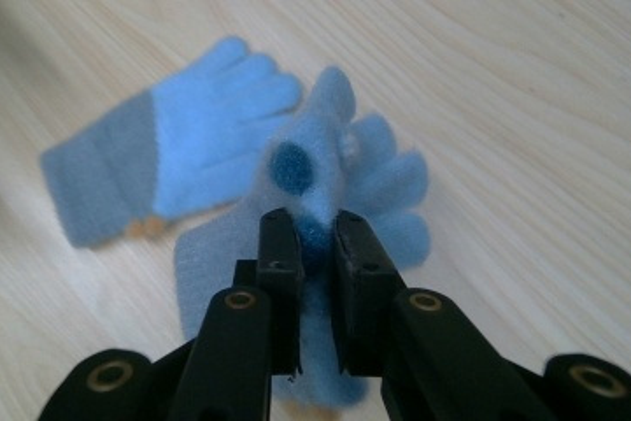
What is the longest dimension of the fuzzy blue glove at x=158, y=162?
0.137 m
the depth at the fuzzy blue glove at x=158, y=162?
0.189 m
